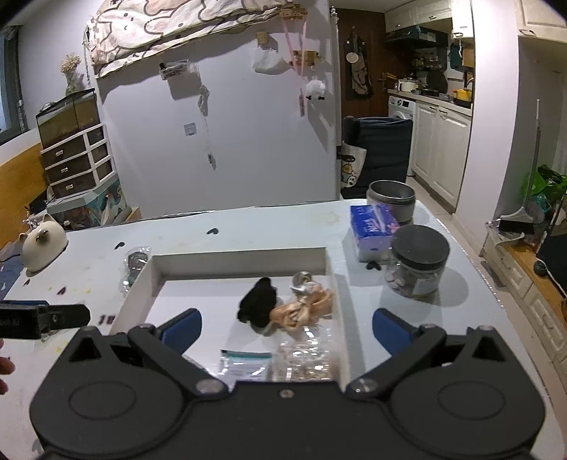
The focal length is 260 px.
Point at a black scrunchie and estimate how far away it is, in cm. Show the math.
Position in the image: (259, 304)
Edges: (249, 323), (271, 281)
Size in the image = √((271 - 249)² + (323 - 281)²) = 47 px
True size ≈ 7.2 cm
Distance from the camera = focal length · true size / size in the image = 260 · 7.2 / 47 = 39.8 cm
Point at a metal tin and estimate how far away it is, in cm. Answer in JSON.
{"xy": [391, 197], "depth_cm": 56.4}
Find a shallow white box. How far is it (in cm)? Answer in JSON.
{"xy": [241, 260], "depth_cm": 44.3}
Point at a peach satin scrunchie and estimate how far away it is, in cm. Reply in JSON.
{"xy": [302, 311], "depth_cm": 34.9}
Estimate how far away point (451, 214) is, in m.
1.901
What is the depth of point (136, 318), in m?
0.368
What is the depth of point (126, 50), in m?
0.757
